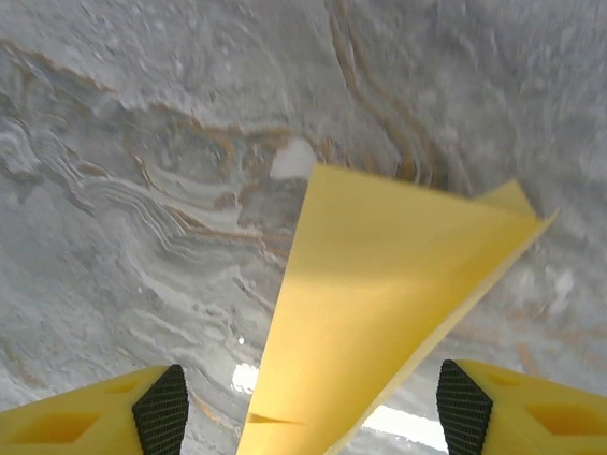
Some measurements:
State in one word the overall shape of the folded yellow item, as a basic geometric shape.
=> Triangle
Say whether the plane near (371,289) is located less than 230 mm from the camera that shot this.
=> Yes.
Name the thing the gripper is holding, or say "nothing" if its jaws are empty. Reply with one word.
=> Nothing
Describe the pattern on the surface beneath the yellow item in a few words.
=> Marble-like swirls with brown and white veins
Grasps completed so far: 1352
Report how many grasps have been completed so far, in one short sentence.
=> 1352 grasps have been completed so far.
